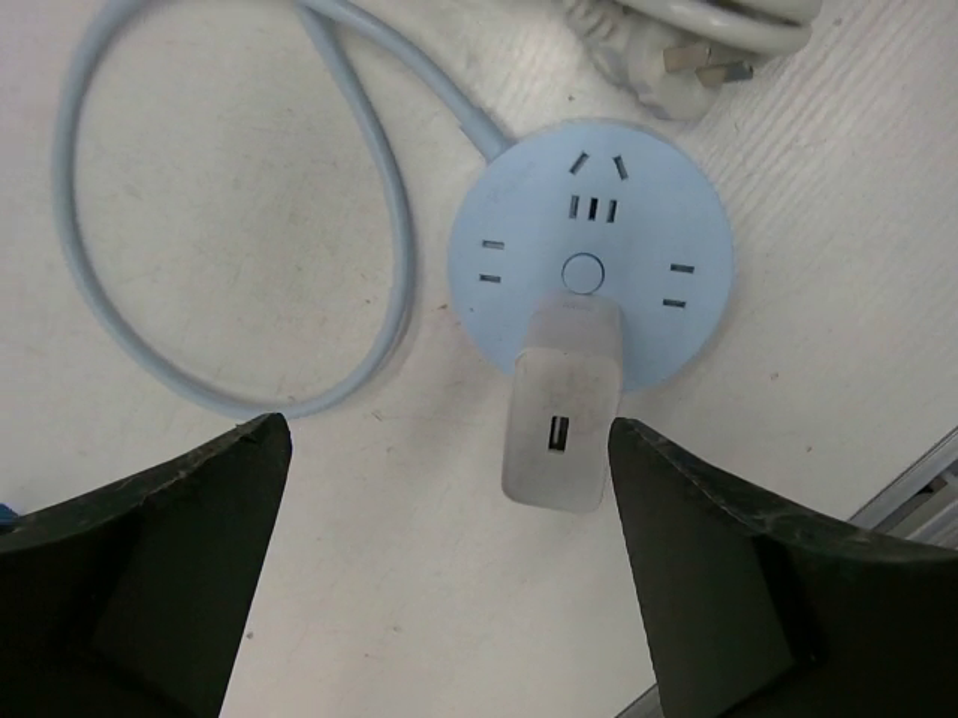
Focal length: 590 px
Tip to tip, the plug at pixel (566, 385) measures about 7.2 cm.
A grasp on the plug at pixel (566, 385) requires a jaw opening of about 3.0 cm.
Of the pair the round blue socket at pixel (590, 208) and the plug at pixel (566, 385), the one farther out is the round blue socket.
The estimated distance from the round blue socket at pixel (590, 208) to the plug at pixel (566, 385) is 6.8 cm.
